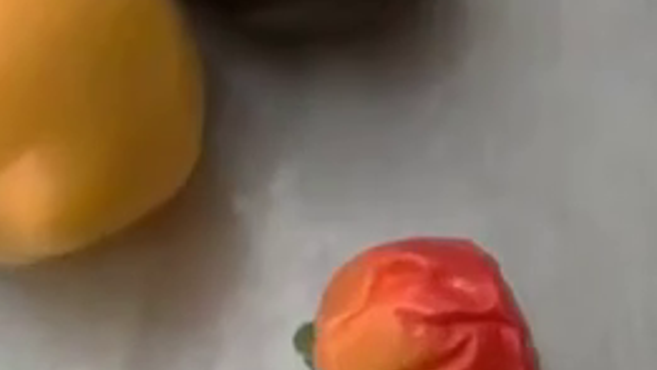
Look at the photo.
The Euclidean distance from the surface at column 260, row 298 to the surface at column 466, row 46 measures 2.5 inches.
Comparing the surface at column 466, row 46 with the surface at column 260, row 298, the object at greater depth is the surface at column 466, row 46.
Looking through the camera, the surface at column 612, row 263 is about 5.0 inches away.
The camera sees the surface at column 222, row 298 at a depth of 5.0 inches.
Looking through the camera, the surface at column 456, row 76 is about 6.0 inches away.
